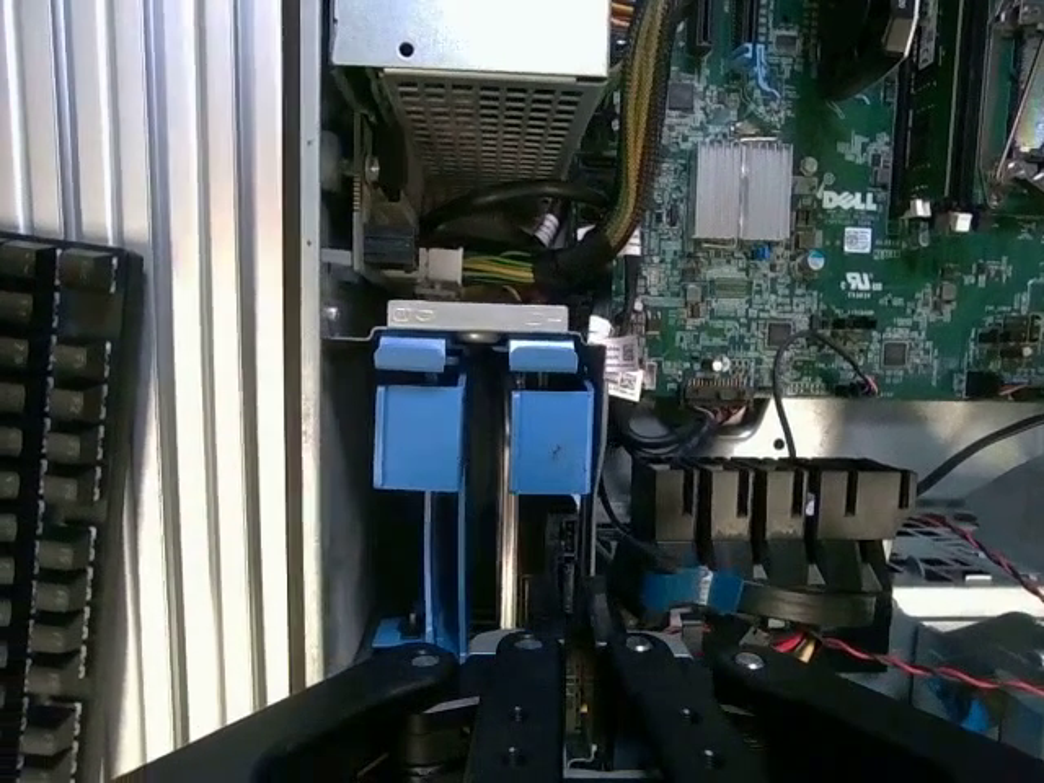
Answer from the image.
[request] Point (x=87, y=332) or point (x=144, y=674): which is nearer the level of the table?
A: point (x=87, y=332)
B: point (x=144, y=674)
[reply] B: point (x=144, y=674)
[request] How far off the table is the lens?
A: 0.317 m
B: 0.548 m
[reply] A: 0.317 m
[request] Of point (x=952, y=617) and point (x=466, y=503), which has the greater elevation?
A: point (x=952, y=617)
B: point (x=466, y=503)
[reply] B: point (x=466, y=503)
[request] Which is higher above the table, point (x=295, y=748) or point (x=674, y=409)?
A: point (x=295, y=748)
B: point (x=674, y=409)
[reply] A: point (x=295, y=748)
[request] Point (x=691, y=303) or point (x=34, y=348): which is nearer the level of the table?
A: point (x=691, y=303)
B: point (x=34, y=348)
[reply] A: point (x=691, y=303)
